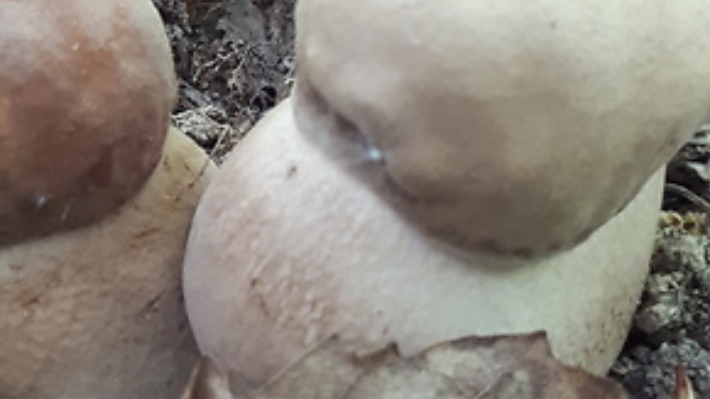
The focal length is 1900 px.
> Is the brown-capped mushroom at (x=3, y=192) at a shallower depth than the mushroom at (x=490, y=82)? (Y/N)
N
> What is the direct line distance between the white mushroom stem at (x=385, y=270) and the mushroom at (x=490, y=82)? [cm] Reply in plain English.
Straight-line distance, the white mushroom stem at (x=385, y=270) to the mushroom at (x=490, y=82): 3.2 centimetres.
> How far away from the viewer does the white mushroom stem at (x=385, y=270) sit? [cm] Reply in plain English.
The camera is separated from the white mushroom stem at (x=385, y=270) by 20.7 centimetres.
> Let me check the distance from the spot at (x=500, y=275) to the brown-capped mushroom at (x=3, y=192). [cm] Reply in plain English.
The spot at (x=500, y=275) and the brown-capped mushroom at (x=3, y=192) sit about 5.5 centimetres from each other.
